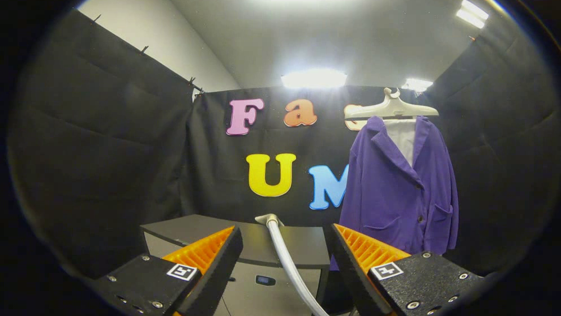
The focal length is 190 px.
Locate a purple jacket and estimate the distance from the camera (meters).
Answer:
[399, 192], 0.481 meters

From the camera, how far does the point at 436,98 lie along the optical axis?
0.918 meters

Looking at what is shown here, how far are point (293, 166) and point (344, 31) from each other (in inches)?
78.65

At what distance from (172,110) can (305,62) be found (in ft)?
6.942

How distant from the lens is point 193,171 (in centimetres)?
119.1

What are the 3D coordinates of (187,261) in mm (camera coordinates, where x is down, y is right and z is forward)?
(78, -61, 92)

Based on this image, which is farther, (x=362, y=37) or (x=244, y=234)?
(x=362, y=37)

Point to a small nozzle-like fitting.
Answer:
(267, 218)

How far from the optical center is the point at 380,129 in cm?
53.9

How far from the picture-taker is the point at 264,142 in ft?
4.072

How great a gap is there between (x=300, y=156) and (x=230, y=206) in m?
0.586

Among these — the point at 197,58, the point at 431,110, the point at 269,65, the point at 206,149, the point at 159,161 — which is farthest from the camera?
the point at 269,65

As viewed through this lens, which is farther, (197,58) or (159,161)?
(197,58)

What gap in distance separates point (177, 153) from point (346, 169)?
1.149 meters

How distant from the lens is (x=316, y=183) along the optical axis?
3.688 ft

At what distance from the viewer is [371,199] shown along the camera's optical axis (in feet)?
1.634

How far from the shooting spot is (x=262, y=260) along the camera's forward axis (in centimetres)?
36.6

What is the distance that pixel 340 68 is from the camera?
99.00 inches

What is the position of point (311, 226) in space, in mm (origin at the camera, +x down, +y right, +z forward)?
(475, 181, 1043)
